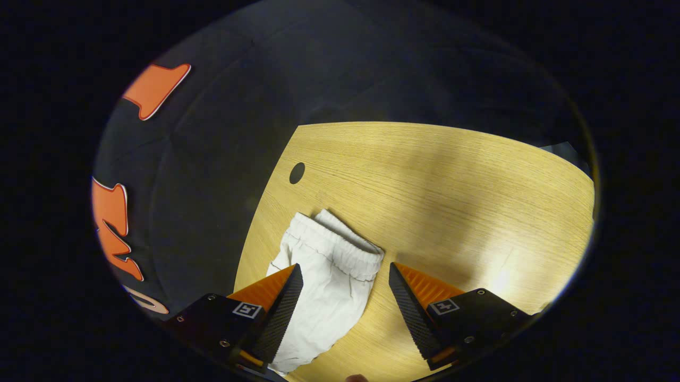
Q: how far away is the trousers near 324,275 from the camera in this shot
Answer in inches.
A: 8.6 inches
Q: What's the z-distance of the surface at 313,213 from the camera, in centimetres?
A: 31.4 centimetres
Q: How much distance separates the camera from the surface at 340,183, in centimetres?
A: 29.7 centimetres
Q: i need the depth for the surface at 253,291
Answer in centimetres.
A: 8.8 centimetres
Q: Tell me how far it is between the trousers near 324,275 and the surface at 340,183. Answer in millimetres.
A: 175 millimetres
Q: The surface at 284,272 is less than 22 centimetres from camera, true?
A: yep
